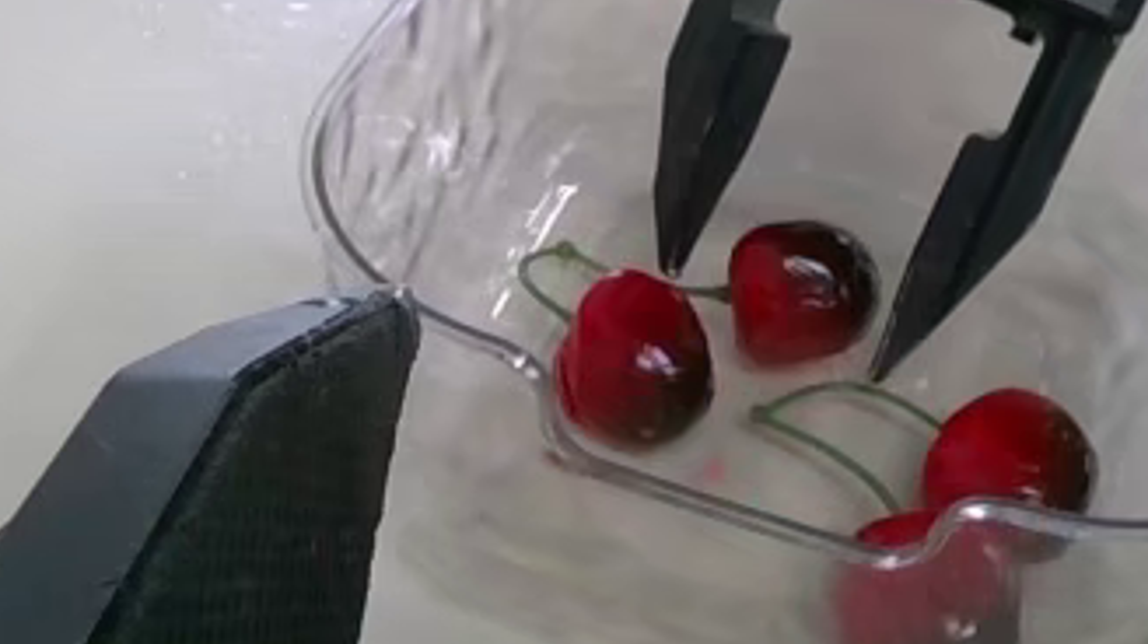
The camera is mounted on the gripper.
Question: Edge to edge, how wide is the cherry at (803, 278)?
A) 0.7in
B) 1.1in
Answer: B

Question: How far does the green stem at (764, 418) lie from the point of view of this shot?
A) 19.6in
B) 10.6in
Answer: B

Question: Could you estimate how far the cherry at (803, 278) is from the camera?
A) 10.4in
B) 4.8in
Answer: A

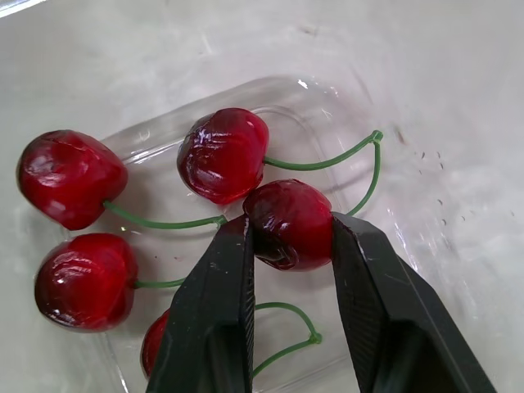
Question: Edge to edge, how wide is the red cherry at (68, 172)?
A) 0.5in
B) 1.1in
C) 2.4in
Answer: B

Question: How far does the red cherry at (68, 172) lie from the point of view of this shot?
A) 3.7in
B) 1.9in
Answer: A

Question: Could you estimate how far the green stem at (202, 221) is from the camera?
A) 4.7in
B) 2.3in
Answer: A

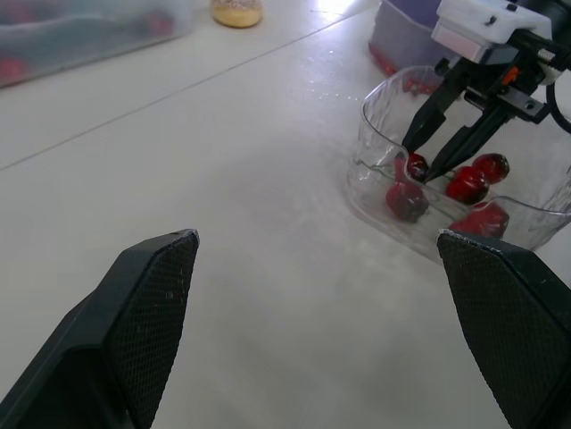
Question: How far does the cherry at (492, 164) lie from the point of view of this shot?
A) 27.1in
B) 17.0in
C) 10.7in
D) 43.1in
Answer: C

